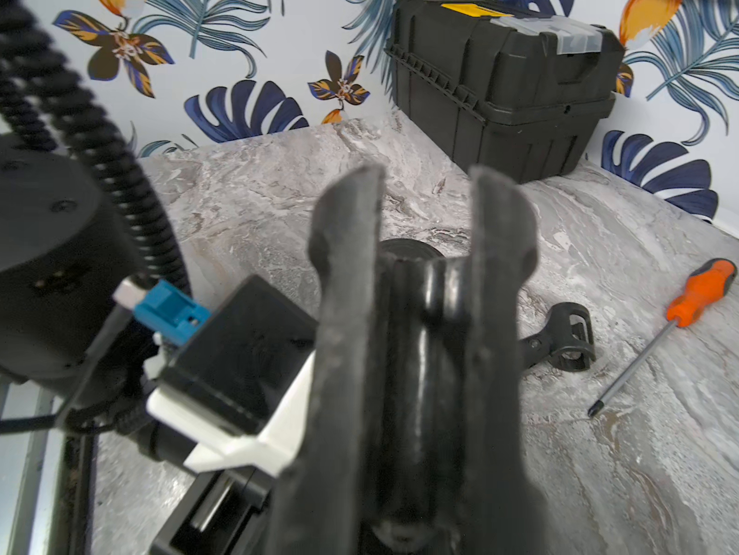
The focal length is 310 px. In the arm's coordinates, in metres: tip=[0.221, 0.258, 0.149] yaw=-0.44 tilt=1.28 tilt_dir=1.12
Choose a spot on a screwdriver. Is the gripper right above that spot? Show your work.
Screwdriver: pixel (707, 284)
Where the gripper would land: (394, 539)
Offset right in the image ≈ 0.314 m
Offset up in the image ≈ 0.195 m
Image right, in the arm's axes = (cos(yaw), sin(yaw)) = (cos(-0.44), sin(-0.44)) = (0.905, -0.426)
Image up, in the arm's axes = (-sin(yaw), cos(yaw)) = (0.426, 0.905)
Move = offset right × image right + offset up × image up = 0.314 × (0.905, -0.426) + 0.195 × (0.426, 0.905) = (0.367, 0.043) m
Goal = tip + move = (0.221, 0.258) + (0.367, 0.043) = (0.588, 0.301) m
Length of the move = √(0.367² + 0.043²) = 0.370 m
Lined up (within 0.02 m)? 0.370 ≥ 0.02, so no
